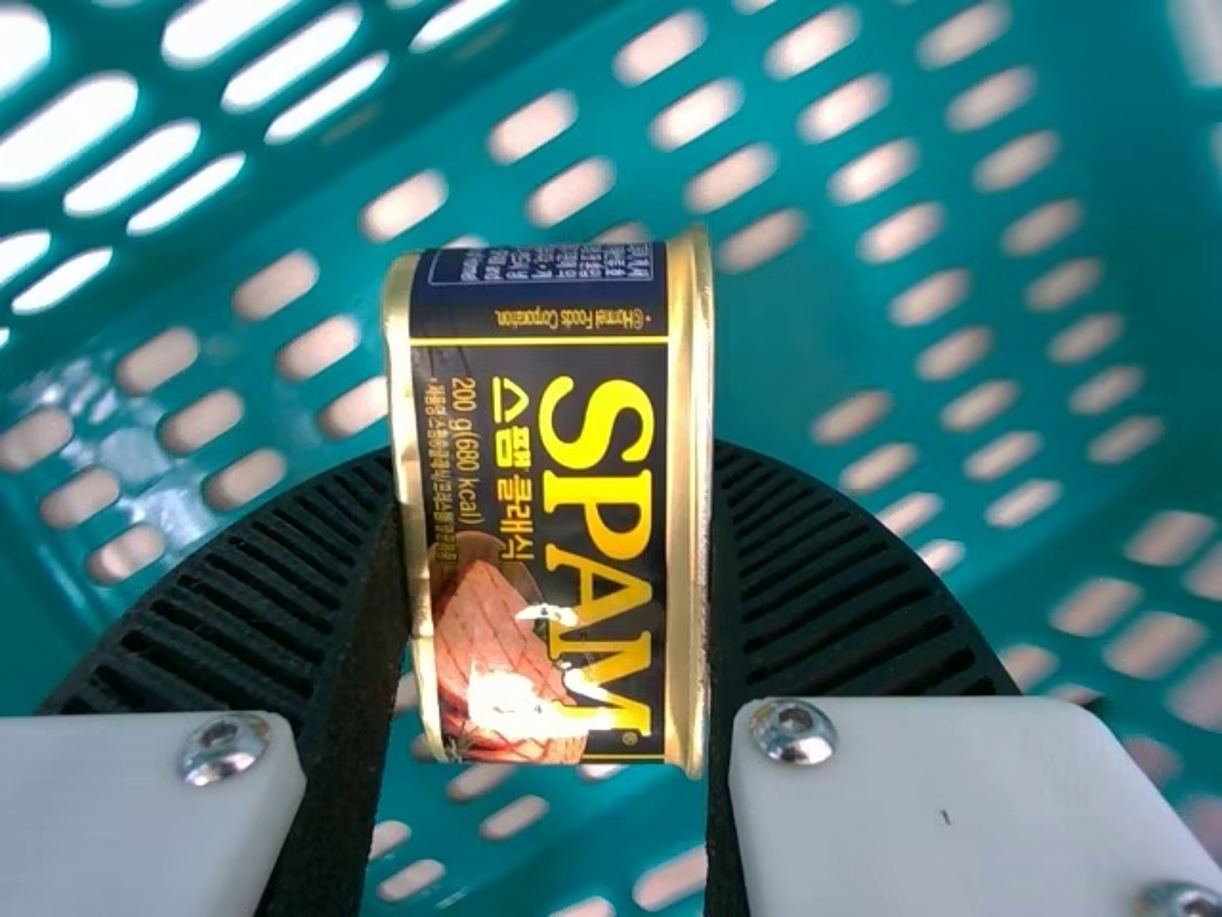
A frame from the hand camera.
how long the can is?
83 mm.

For my lab report, what is the width of the can?
Close to 47 mm.

Say which is more distant from the camera: the can or the teal basket.
The more distant is the teal basket.

